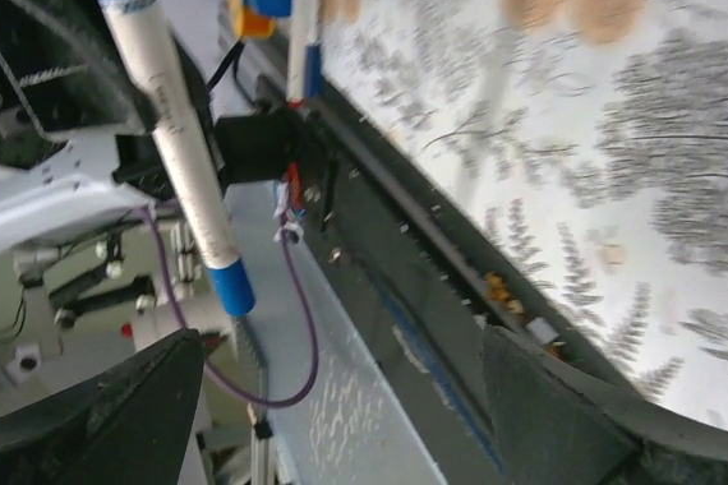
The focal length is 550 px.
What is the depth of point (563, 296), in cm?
23.6
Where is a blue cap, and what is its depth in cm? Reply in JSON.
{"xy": [235, 292], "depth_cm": 23.0}
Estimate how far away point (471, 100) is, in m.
0.27
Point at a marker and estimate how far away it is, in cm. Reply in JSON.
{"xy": [133, 12], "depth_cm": 15.0}
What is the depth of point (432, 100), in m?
0.30
